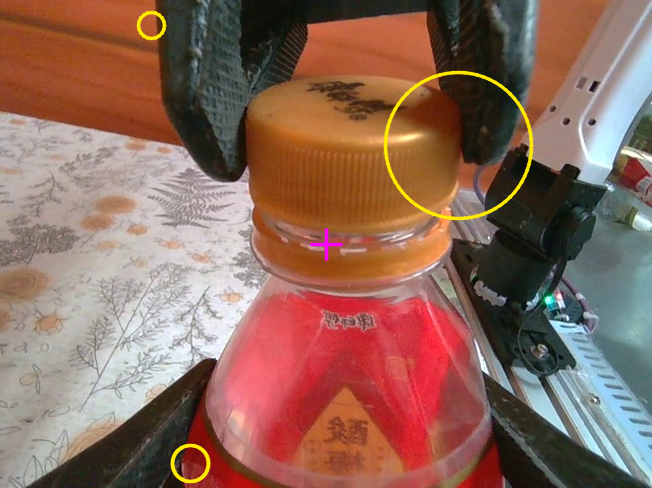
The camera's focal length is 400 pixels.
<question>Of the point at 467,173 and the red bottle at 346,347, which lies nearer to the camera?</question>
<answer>Pretty sure it's the red bottle at 346,347.</answer>
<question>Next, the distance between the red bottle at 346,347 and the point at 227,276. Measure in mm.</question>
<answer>325 mm or so.</answer>
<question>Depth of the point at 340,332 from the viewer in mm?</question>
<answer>Close to 58 mm.</answer>
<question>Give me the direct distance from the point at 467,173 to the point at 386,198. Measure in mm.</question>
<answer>Just about 686 mm.</answer>
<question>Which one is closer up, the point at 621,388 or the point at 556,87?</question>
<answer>The point at 621,388, by the look of it.</answer>
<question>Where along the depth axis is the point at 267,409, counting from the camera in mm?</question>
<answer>Depth: 61 mm.</answer>
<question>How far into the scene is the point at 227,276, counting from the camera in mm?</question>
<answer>Estimated at 368 mm.</answer>
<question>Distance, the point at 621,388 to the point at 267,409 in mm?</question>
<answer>I'd say 404 mm.</answer>
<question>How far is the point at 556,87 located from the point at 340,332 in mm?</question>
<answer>Somewhere around 701 mm.</answer>
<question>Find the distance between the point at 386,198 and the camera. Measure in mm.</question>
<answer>Depth: 60 mm.</answer>
